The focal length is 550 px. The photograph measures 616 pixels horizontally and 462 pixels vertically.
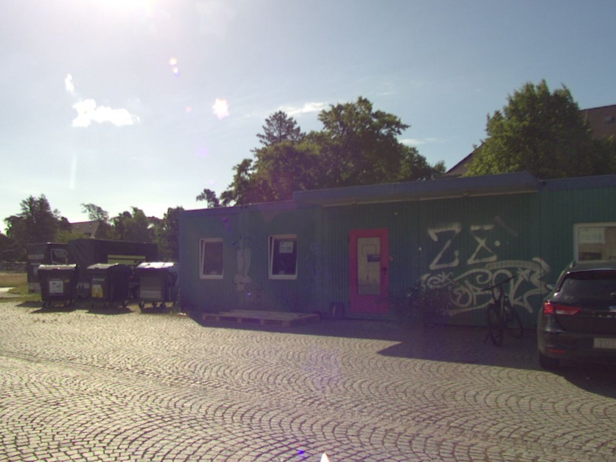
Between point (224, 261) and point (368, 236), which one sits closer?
point (368, 236)

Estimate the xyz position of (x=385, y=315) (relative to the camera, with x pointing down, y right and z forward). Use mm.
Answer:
(1948, 1793, 13289)

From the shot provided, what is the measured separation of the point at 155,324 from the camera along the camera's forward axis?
14168mm

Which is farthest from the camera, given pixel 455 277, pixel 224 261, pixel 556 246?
pixel 224 261

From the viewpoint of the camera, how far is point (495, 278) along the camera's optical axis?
12206mm

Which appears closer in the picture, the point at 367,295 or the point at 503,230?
the point at 503,230

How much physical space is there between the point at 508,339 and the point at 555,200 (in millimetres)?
3331

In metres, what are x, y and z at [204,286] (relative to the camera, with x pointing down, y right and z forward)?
(1.59, -3.04, 15.92)

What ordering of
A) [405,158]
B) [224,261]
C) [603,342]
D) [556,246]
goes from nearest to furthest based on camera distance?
[603,342]
[556,246]
[224,261]
[405,158]

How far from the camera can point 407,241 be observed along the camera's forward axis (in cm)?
1314

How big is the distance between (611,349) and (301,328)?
7.37 m

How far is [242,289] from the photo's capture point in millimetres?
15259

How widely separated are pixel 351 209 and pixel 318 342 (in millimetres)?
4177

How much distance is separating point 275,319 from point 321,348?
352cm

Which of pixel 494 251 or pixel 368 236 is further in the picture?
pixel 368 236

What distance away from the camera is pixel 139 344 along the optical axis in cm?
1046

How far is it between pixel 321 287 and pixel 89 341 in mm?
5870

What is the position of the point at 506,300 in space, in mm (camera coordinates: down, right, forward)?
(1228, 3496, 10380)

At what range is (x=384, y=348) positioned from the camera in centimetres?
1001

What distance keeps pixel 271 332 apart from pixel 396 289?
3.20 meters

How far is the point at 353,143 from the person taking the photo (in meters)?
40.1

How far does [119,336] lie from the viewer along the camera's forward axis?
11.7m

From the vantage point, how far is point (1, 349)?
10.0 metres
